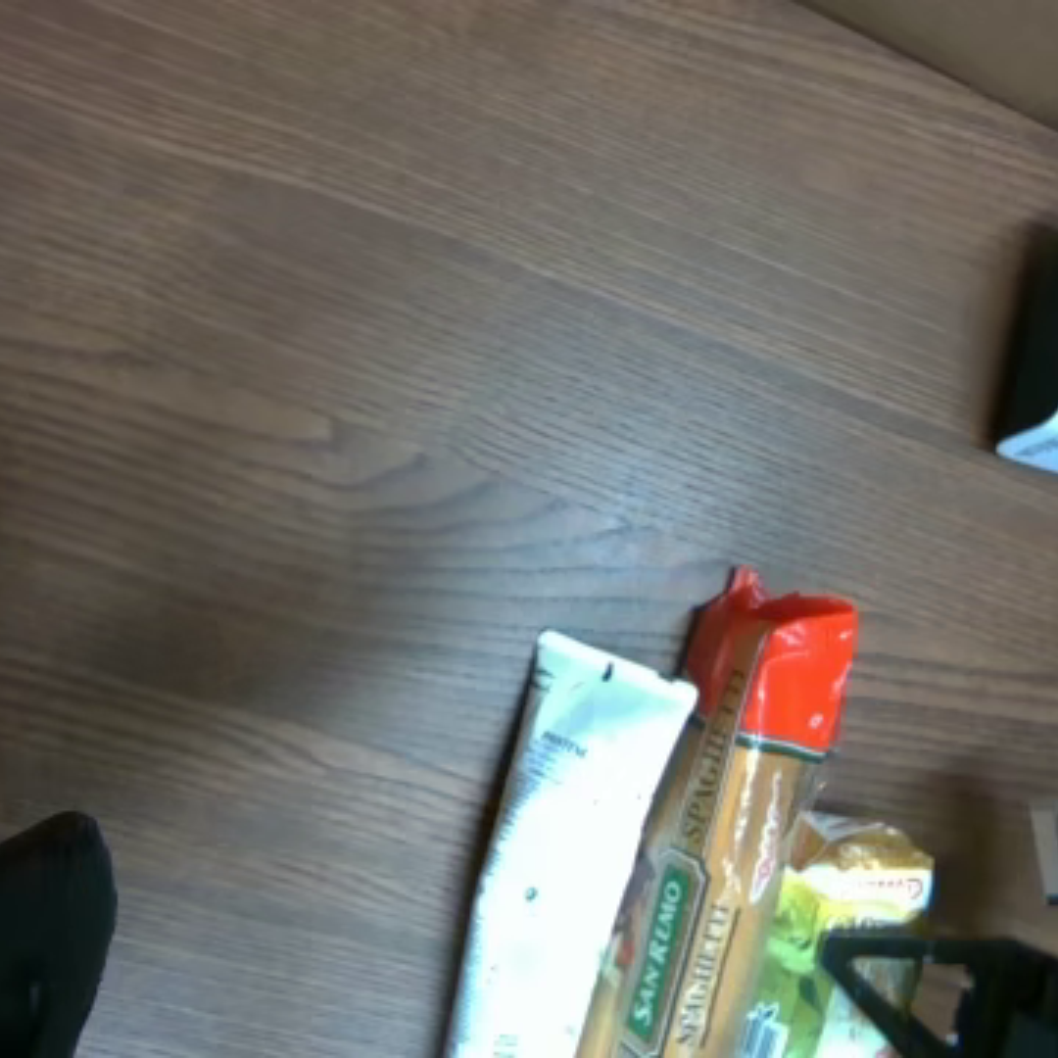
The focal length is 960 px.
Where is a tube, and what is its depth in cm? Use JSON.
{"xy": [603, 718], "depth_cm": 37.9}
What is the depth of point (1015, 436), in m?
0.437
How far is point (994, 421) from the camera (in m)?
0.461
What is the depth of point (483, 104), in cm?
40.5
